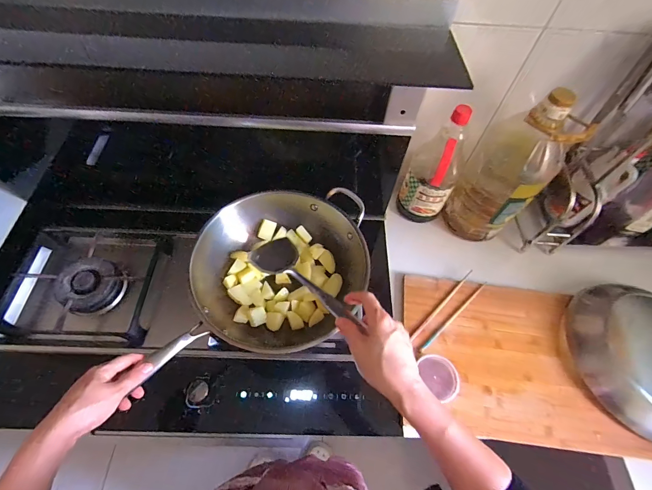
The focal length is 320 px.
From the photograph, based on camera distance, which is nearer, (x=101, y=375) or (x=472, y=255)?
(x=101, y=375)

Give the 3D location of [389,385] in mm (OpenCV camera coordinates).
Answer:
(71, 157, 351)

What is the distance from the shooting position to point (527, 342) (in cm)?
65.7

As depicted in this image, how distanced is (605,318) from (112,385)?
0.896 meters

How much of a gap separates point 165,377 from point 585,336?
845mm

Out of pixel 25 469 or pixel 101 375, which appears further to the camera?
pixel 101 375

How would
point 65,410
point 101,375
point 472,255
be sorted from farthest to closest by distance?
1. point 472,255
2. point 101,375
3. point 65,410

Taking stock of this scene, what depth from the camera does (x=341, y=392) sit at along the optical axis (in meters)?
0.606

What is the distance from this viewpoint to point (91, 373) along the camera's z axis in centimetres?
42.1

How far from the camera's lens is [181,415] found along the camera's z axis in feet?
1.885

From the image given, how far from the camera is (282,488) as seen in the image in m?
0.423

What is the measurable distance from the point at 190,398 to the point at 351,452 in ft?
1.959

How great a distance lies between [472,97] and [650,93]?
0.953 ft

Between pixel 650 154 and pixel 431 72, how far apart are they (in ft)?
1.773

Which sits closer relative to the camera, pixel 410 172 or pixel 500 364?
pixel 500 364

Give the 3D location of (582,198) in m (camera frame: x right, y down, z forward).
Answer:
(0.564, -0.100, 0.707)

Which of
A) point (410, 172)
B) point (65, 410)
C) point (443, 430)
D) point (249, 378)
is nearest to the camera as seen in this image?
point (443, 430)

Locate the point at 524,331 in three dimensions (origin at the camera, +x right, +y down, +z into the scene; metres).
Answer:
(0.419, 0.183, 0.671)

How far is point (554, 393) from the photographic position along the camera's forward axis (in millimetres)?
599

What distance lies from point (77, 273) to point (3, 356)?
321mm

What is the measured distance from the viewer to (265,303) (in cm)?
62.9

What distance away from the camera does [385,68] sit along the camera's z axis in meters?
0.527

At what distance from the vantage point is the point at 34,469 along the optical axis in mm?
327
